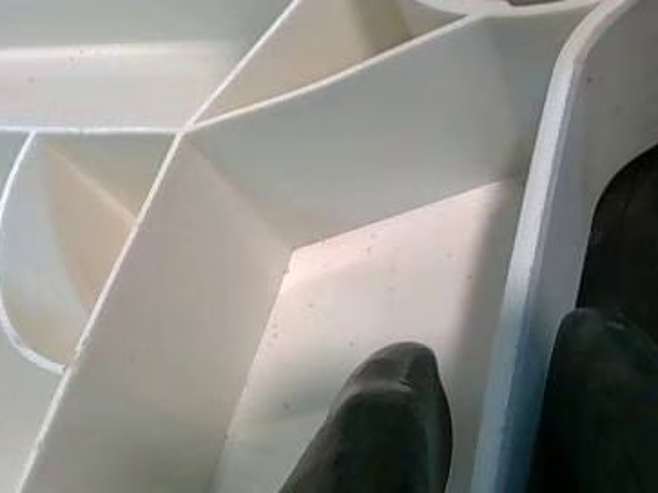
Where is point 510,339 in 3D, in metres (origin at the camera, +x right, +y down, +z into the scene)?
(0.019, 0.010, 0.077)

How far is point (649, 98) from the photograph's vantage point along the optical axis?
10.9 centimetres

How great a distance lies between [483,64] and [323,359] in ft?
0.188

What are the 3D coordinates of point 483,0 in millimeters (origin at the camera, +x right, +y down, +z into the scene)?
(22, -36, 107)

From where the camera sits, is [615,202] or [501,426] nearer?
[501,426]

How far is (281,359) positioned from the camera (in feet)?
0.444

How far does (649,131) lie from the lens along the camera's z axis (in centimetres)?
11.4

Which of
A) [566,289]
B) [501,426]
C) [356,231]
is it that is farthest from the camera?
[356,231]

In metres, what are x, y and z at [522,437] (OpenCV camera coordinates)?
(0.021, 0.021, 0.078)

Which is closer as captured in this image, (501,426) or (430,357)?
(501,426)

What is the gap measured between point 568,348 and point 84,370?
0.074m

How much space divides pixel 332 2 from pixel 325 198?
3.8 cm

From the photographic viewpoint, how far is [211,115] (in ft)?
0.423

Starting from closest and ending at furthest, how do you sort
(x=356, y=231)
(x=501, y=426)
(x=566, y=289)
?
1. (x=501, y=426)
2. (x=566, y=289)
3. (x=356, y=231)

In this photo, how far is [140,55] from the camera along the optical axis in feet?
0.692

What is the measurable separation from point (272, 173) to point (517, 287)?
0.066 meters

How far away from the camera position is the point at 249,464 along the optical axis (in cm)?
12.7

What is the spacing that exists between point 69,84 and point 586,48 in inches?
6.41

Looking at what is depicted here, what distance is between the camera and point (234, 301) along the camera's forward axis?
0.136m

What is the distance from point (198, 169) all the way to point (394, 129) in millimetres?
34

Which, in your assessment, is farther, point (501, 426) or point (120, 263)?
point (120, 263)

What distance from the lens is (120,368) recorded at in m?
0.122

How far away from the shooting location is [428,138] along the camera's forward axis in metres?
0.126
